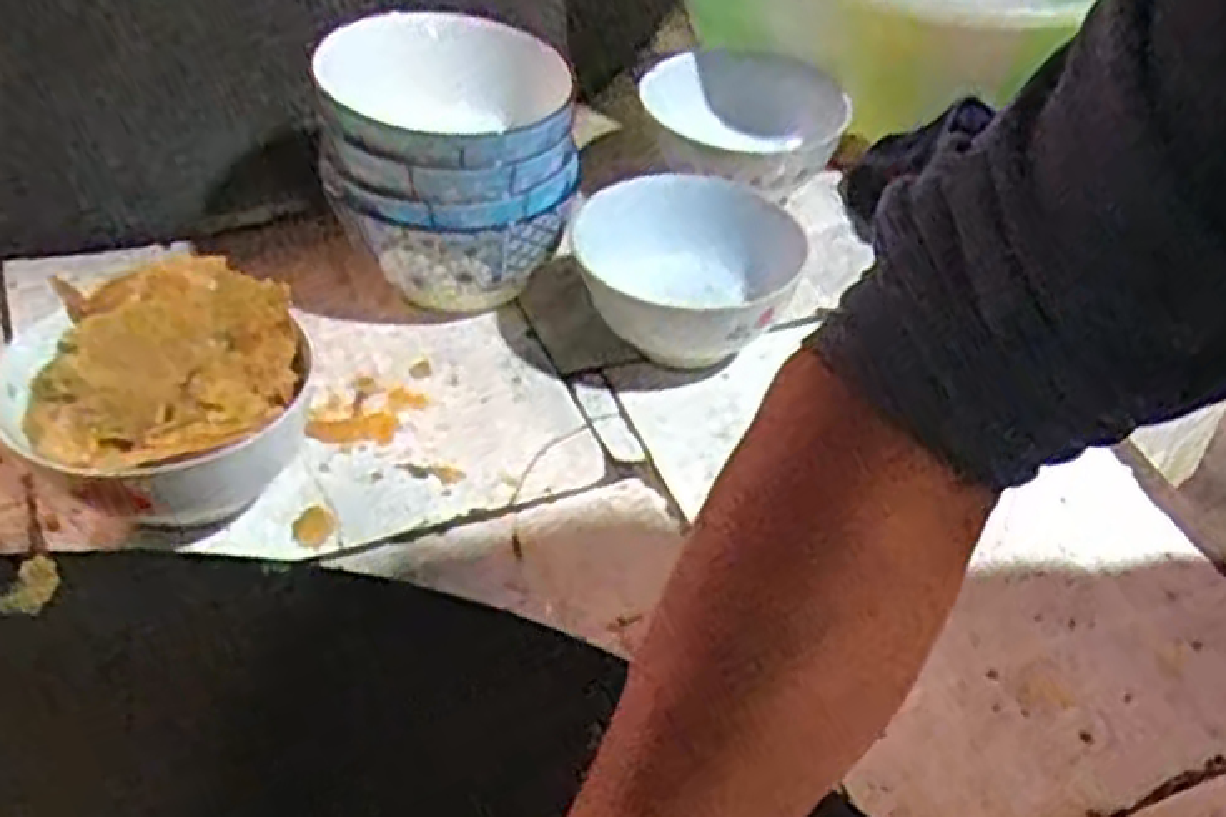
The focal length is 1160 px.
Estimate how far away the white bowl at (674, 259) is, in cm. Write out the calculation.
Opposite edges: (572, 256), (808, 256)
Actual size ≈ 12.7 cm
Size in pixels = 808 − 572 = 236 px
Distance = focal length × actual size / size in pixels = 1160 × 12.7 / 236 = 62.4 cm
